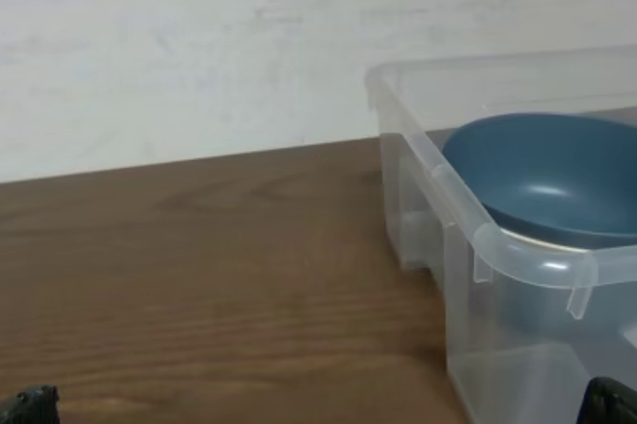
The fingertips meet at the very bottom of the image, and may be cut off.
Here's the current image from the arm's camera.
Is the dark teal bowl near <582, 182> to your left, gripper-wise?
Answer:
nope
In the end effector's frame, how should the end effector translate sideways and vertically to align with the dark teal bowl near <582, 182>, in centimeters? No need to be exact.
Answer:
20cm right, 8cm down
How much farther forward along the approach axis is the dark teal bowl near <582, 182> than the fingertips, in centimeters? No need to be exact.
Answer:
30cm
